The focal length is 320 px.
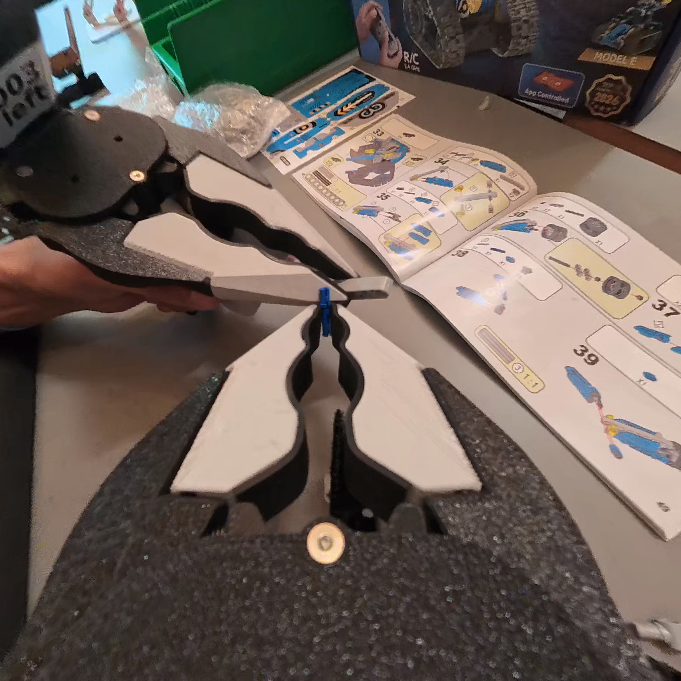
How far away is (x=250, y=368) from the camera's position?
95mm

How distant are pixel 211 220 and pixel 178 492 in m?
0.140

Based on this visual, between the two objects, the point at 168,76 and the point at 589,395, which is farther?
the point at 168,76

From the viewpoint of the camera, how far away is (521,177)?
0.797ft

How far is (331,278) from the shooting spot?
0.165 meters

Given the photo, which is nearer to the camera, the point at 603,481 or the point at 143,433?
the point at 603,481

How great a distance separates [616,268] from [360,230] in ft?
0.539

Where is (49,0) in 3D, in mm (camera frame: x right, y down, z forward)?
(-1758, -2039, 1828)

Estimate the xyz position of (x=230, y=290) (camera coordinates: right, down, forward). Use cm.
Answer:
(-5.1, -2.3, 14.2)

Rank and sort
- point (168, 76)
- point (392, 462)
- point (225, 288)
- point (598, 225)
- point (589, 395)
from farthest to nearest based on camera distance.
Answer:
point (168, 76) → point (598, 225) → point (589, 395) → point (225, 288) → point (392, 462)

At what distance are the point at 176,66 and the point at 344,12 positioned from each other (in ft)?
0.730

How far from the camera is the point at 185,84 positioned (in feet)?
1.180

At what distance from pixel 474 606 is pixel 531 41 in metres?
0.385

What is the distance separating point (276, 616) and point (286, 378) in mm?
55

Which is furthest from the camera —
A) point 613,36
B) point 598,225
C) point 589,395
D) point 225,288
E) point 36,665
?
point 613,36

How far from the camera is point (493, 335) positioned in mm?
195

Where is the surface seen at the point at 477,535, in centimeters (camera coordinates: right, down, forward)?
(2.4, 3.4, 5.7)

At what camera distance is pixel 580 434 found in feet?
0.549

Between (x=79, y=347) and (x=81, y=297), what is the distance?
0.332 ft

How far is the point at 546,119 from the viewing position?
0.288m

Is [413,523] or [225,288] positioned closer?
[413,523]

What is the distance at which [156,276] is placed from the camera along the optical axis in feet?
0.429

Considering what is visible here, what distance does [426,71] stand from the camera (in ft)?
1.163
